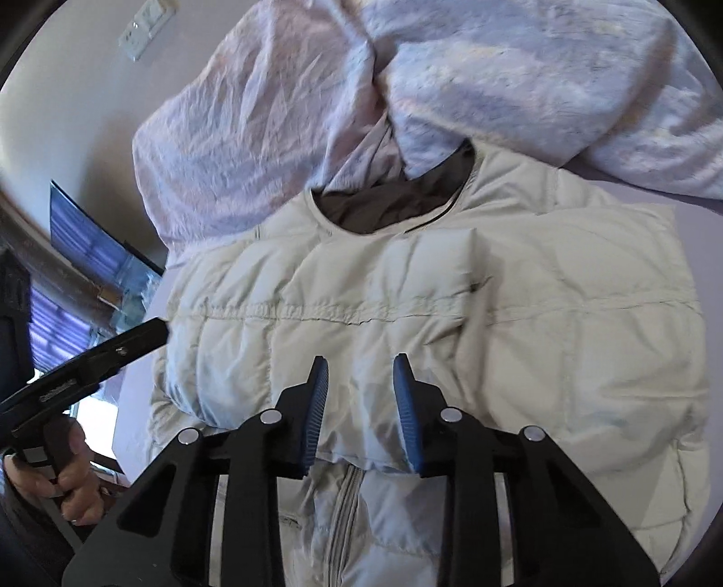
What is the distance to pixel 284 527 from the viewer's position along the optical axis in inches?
5.85

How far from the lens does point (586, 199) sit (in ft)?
0.609

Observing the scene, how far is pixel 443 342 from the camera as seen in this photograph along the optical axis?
147mm

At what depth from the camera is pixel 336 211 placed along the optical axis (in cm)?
31.0

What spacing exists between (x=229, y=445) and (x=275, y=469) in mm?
15

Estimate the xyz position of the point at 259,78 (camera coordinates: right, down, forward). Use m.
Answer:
(-0.128, -0.271, 0.255)

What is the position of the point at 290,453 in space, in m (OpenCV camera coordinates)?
(-0.019, 0.043, 0.065)

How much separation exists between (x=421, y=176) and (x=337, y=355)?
209 mm

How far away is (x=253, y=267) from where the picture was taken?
0.739ft

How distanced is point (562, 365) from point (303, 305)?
0.551ft

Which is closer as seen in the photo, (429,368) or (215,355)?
(429,368)

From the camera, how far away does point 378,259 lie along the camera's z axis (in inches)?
7.35

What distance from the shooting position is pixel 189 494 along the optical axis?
45mm

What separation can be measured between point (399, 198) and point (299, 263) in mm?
130

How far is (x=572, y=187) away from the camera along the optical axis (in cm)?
19.3

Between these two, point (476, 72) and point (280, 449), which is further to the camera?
point (476, 72)

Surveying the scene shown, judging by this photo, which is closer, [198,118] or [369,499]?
[369,499]

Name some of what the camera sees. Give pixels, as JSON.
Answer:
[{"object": "window", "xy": [56, 329]}, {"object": "wall socket", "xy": [144, 27]}]
